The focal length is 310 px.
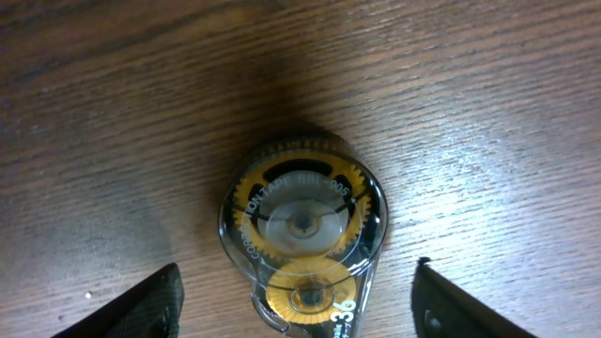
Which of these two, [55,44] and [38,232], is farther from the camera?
[38,232]

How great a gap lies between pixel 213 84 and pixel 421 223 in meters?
0.080

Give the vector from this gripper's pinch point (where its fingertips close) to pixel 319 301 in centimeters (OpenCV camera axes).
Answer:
(0.7, 0.7, 0.0)

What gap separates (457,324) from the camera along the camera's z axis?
6.8cm

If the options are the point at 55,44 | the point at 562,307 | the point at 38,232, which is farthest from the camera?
the point at 562,307

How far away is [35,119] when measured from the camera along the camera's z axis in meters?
0.084

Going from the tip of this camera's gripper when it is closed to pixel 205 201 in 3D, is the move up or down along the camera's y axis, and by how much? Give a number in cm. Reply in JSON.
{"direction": "up", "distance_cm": 2.4}

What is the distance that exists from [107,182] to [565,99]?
139mm

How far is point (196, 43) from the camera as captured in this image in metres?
0.078

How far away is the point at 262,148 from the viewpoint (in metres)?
0.088

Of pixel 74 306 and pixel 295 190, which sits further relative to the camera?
pixel 74 306

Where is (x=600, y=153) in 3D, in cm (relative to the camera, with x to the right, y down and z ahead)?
(9.7, -0.5, 9.7)

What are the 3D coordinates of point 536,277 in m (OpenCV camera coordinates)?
(0.092, 0.042, 0.116)

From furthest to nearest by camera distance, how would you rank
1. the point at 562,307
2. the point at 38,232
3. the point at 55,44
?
the point at 562,307 > the point at 38,232 > the point at 55,44

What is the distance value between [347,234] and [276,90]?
0.045m

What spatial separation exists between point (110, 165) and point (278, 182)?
0.051 meters

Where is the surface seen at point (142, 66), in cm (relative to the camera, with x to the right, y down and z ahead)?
(-4.1, -2.7, 8.0)

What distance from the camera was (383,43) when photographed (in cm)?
8.1

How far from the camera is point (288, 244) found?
8.7 centimetres

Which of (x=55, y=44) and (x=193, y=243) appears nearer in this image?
(x=55, y=44)

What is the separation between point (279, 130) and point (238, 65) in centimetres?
2.1

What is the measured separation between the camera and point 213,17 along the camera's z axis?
7.6 centimetres

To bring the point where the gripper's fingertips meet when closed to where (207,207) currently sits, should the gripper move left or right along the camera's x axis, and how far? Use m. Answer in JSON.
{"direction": "left", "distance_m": 0.029}

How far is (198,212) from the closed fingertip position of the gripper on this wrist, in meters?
0.038

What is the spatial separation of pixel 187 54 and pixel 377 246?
0.074 m

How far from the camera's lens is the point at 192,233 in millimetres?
100

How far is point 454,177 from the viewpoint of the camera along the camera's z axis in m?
0.097
